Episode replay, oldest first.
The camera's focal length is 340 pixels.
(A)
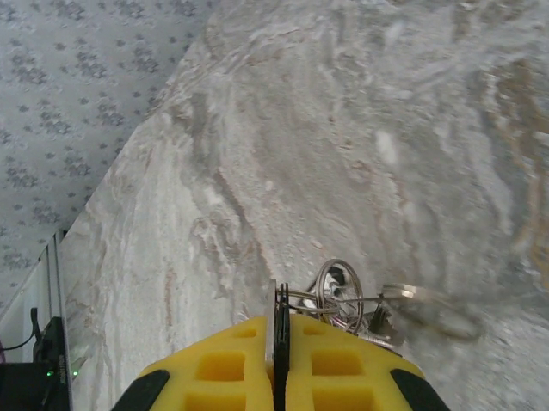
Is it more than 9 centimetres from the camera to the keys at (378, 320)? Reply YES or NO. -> YES
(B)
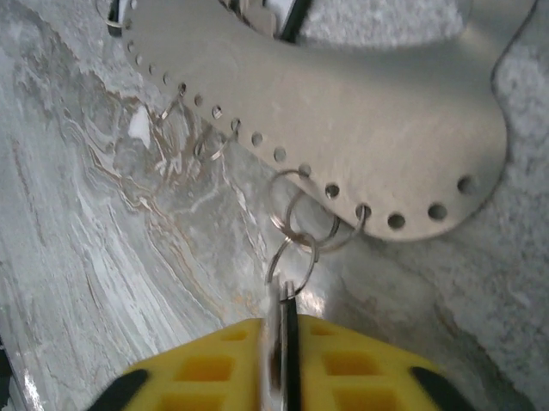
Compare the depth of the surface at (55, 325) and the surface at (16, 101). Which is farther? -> surface at (16, 101)
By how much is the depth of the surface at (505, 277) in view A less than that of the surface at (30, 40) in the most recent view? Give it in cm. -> 8.5
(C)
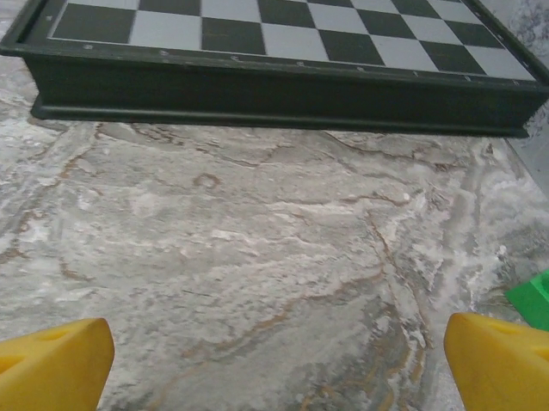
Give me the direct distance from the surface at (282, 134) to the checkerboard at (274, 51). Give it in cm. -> 5.2
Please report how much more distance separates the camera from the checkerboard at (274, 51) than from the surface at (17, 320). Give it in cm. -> 7.2
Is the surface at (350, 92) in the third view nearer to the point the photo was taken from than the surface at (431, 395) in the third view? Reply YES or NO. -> NO
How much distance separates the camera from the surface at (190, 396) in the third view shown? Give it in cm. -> 13.2
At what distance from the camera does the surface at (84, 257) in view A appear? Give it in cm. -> 53.4
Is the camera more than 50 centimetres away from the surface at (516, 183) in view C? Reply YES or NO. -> NO
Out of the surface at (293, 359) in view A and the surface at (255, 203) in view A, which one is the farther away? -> surface at (255, 203) in view A
